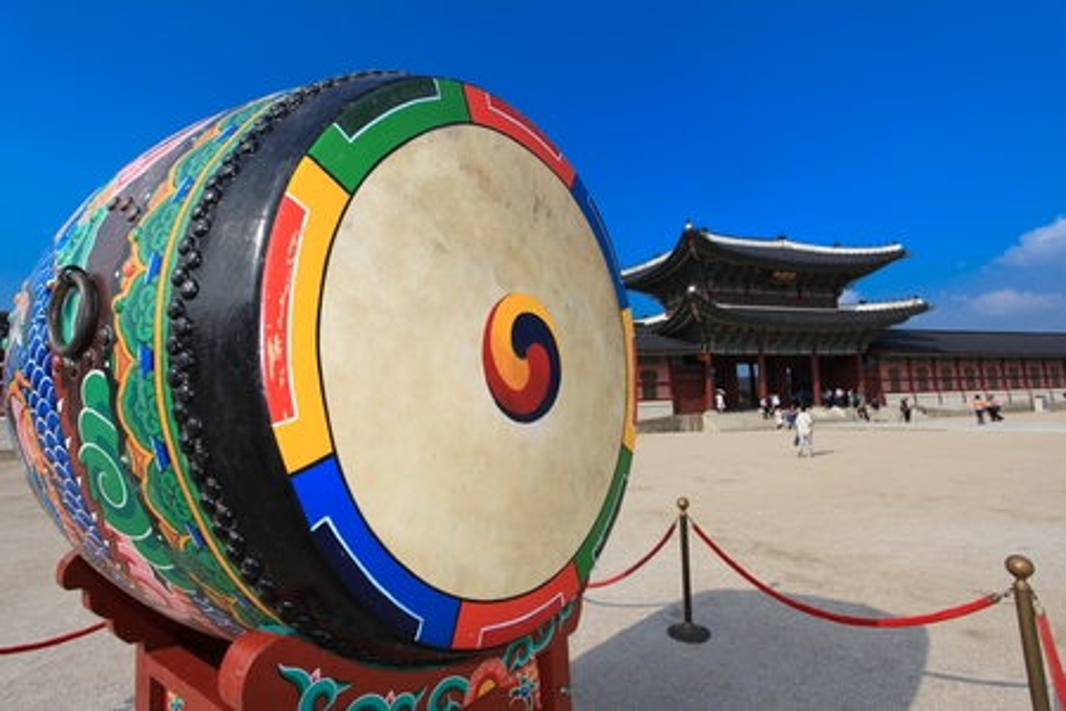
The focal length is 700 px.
Please tell me whether the drum handle ring seen at (79, 318) or the metal stanchion post seen at (688, 624) is farther from the camera.
the metal stanchion post
Which is closer to the camera if you compare the surface at (292, 200) and the surface at (519, 439)?
the surface at (292, 200)
What is the distance between the camera and the surface at (553, 558)? A rough figure will do.
224 cm
Distance of the drum handle ring seen at (79, 318) relative to the metal stanchion post seen at (688, 624)? A rough figure will do.
406 cm
please estimate depth for the surface at (275, 598)
A rough figure will do.
167 cm
Quick check: how far is the surface at (553, 558) from the surface at (519, 439)? A rough figure will do.
42 cm
